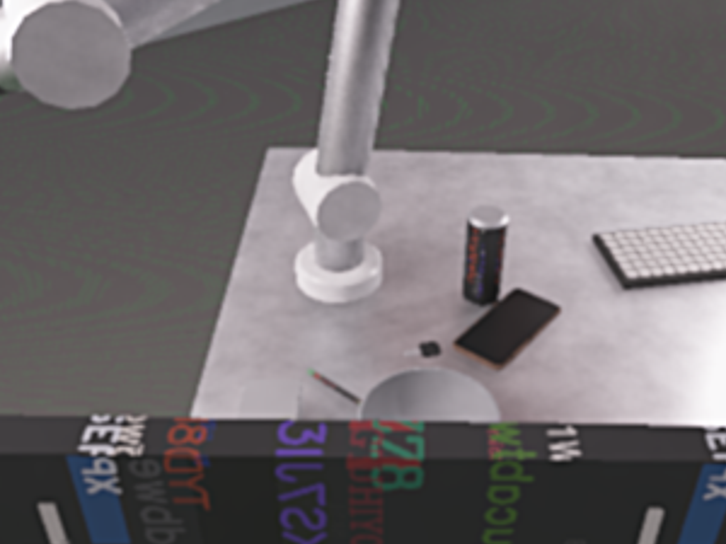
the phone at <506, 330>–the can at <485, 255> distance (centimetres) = 10.2
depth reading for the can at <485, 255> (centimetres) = 111.5
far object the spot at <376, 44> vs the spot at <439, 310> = spot at <439, 310>
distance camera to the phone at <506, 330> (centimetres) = 111.6
